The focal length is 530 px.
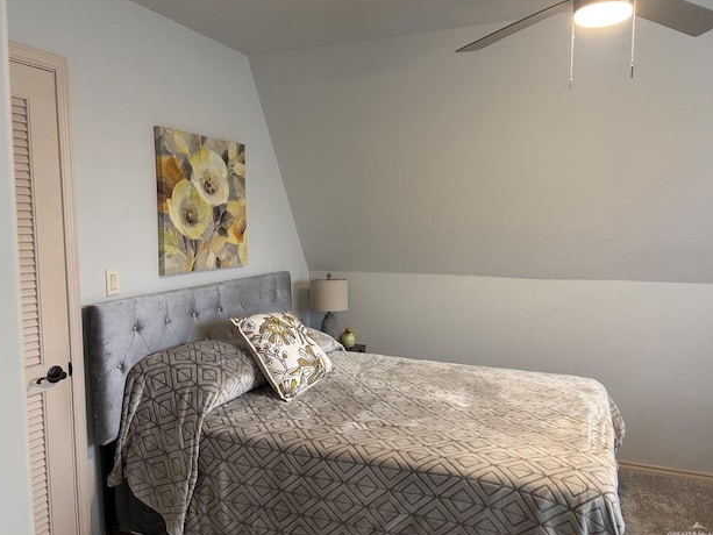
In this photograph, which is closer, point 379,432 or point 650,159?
point 379,432

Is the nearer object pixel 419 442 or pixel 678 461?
pixel 419 442

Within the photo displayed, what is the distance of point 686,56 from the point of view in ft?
8.07

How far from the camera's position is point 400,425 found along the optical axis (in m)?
2.19

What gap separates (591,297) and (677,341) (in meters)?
0.55

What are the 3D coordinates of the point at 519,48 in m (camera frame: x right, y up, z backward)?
(0.83, 1.11, -2.70)

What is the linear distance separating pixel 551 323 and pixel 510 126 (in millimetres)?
1376

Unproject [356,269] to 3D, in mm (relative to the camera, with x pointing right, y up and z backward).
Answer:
(1, -14, -4098)

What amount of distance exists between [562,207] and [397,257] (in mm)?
1204

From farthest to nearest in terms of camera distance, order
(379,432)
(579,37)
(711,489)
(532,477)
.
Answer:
(711,489) → (579,37) → (379,432) → (532,477)

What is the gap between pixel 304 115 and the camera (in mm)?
3375

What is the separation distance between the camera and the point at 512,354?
3.69 m

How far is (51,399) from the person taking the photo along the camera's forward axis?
2106 millimetres

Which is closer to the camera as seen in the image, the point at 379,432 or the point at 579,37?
the point at 379,432

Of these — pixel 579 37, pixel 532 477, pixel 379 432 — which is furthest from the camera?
pixel 579 37

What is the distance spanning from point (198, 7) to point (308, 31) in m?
0.57

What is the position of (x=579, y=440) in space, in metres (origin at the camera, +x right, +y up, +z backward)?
(0.85, -0.66, -2.01)

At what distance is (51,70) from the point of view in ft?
6.85

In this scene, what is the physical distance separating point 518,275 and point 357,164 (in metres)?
1.32

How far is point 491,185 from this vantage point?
327cm

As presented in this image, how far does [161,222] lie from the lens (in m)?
2.63

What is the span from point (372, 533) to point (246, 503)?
0.51 meters

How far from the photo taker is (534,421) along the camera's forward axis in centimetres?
222
